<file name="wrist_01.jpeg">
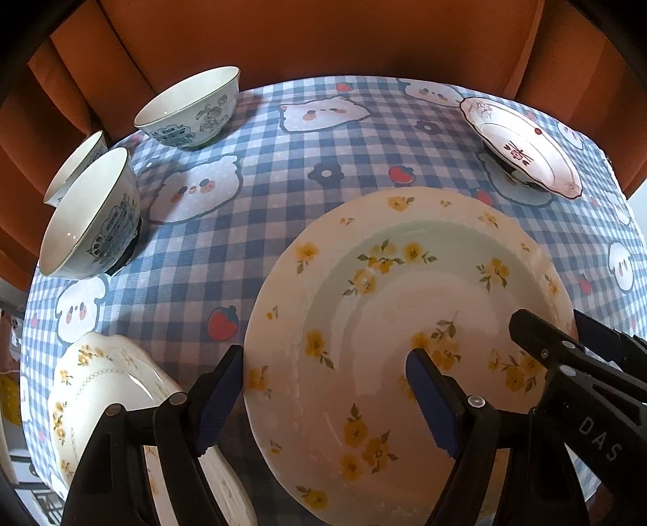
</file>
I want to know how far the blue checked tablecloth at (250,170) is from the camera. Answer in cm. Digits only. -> 20.3
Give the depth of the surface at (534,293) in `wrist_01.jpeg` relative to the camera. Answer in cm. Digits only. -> 11.5
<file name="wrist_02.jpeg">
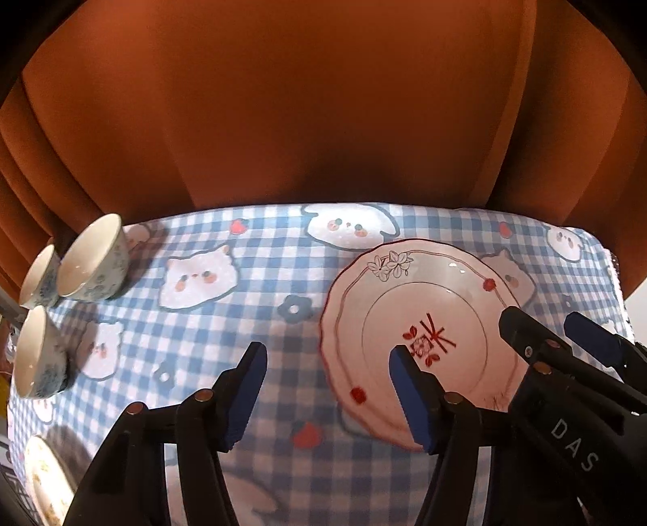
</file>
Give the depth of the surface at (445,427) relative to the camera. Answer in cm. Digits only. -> 6.3
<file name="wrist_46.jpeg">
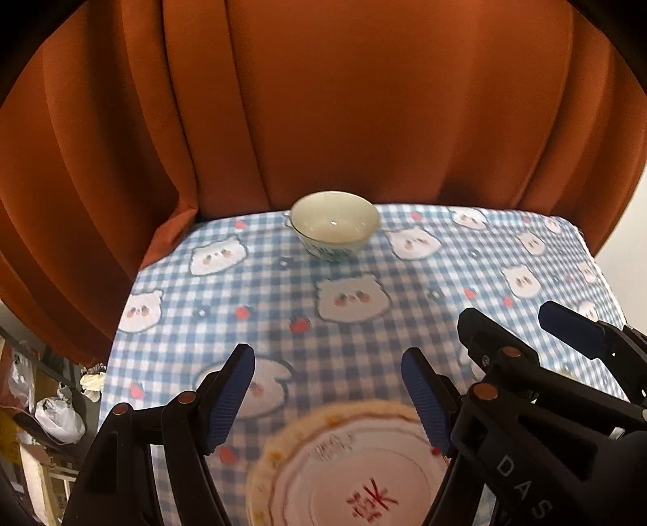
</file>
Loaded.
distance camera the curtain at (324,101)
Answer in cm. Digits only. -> 29.6
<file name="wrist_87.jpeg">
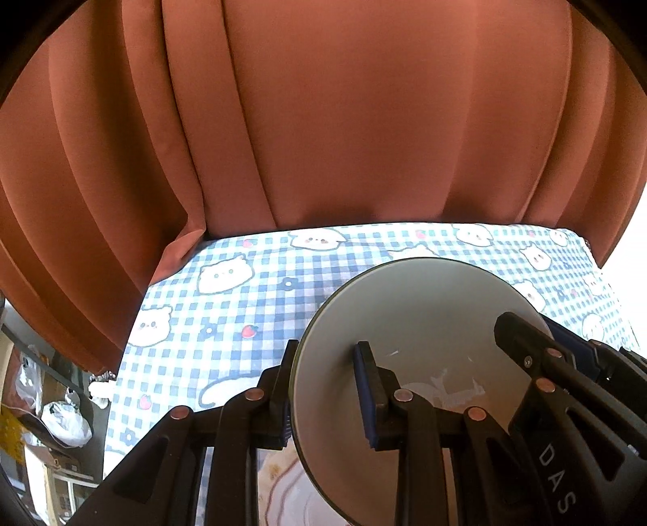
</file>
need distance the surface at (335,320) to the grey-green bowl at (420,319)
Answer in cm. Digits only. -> 5.2
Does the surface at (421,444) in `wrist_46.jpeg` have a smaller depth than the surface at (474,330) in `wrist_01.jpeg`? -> No
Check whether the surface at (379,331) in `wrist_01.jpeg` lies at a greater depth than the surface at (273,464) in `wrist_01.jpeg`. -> Yes
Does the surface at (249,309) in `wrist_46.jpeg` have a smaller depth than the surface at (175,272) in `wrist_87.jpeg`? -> Yes
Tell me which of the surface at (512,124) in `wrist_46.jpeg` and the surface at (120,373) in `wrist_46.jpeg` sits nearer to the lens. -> surface at (120,373) in `wrist_46.jpeg`
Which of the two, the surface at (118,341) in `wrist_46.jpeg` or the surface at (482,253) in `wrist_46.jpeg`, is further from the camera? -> surface at (482,253) in `wrist_46.jpeg`
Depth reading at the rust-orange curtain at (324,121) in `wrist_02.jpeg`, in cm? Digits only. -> 20.9
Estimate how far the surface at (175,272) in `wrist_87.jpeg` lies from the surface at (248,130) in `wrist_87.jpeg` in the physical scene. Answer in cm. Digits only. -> 28.6
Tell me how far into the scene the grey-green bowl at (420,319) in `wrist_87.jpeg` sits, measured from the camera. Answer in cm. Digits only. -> 12.8
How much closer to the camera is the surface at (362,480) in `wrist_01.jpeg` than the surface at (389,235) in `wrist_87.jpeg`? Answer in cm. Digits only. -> 37.3
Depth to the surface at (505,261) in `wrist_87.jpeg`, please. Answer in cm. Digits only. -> 41.7
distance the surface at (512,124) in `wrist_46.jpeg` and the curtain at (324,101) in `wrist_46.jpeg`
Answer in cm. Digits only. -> 36.9
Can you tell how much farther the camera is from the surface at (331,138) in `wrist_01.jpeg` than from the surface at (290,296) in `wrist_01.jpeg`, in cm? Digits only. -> 9.8
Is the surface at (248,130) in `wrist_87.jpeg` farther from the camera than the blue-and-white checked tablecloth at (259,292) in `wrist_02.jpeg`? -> Yes
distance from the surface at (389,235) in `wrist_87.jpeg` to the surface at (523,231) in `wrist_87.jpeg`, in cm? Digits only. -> 37.1
